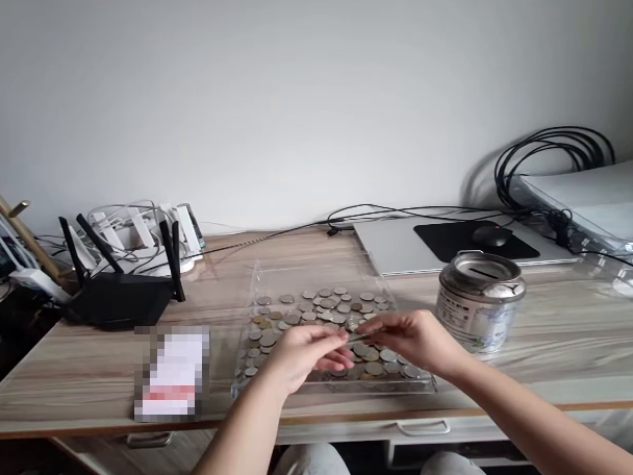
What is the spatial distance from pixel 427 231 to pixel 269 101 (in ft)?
3.312

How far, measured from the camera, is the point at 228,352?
0.500 meters

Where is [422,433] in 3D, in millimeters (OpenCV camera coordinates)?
(144, 364, 512)

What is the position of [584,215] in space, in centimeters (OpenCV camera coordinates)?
(52.8, -6.3, 72.2)

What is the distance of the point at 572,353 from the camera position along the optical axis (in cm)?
48.7

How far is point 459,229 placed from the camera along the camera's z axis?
0.763 m

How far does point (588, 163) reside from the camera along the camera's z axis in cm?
91.2

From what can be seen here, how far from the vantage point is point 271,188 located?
1.276 m

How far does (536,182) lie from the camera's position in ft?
2.746

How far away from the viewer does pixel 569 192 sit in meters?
0.792

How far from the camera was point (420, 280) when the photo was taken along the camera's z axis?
587 mm

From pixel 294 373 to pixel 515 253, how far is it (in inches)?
21.42

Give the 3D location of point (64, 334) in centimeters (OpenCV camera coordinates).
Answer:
(-45.6, 23.1, 55.0)

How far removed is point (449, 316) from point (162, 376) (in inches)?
16.17

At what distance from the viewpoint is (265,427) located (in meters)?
0.345
